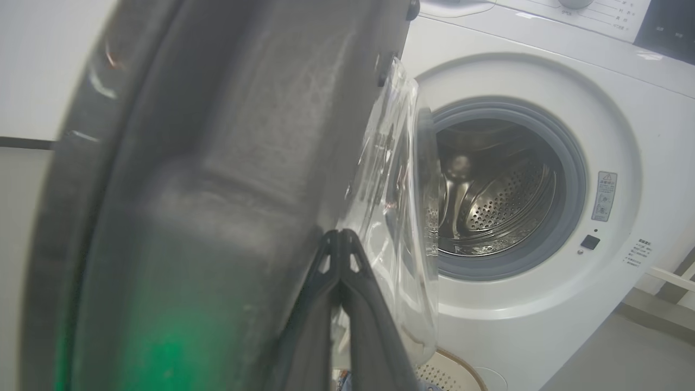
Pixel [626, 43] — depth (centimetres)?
35
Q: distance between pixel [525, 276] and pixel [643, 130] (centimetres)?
29
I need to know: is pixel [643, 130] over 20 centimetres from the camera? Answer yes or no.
Yes.
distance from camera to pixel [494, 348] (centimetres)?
53
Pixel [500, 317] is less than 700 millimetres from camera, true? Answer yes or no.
Yes.
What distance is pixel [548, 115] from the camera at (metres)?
0.41
